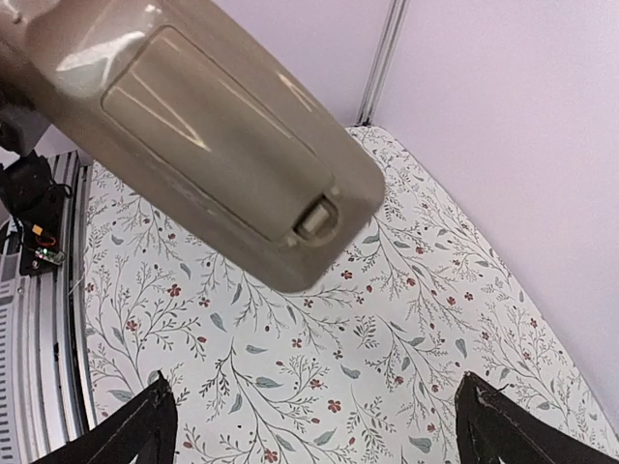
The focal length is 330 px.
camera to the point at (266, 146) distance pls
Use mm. around 77 mm
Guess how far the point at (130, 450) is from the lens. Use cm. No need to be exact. around 6 cm
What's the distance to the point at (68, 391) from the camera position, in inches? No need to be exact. around 11 in
